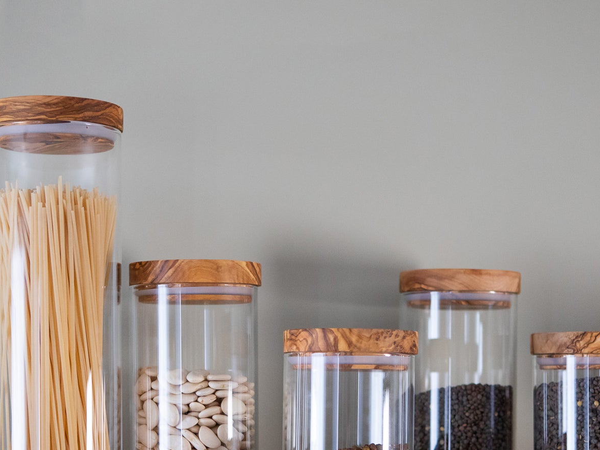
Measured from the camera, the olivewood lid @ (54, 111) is 903 mm away.
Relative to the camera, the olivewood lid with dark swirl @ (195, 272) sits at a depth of 950 mm.
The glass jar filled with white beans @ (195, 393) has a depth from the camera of 950 mm.
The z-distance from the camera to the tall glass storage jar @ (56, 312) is 910 mm.
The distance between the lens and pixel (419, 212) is 1116 mm.
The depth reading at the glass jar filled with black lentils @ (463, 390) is 1033 mm.
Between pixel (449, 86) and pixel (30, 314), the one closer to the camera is pixel (30, 314).
